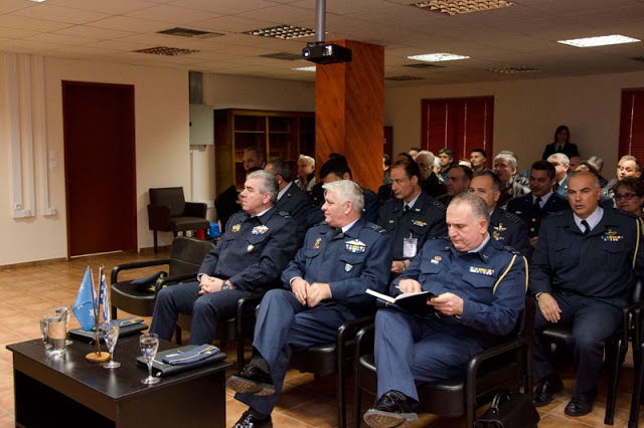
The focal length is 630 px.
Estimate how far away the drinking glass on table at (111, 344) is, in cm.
301.4
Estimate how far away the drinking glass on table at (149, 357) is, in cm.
284.0
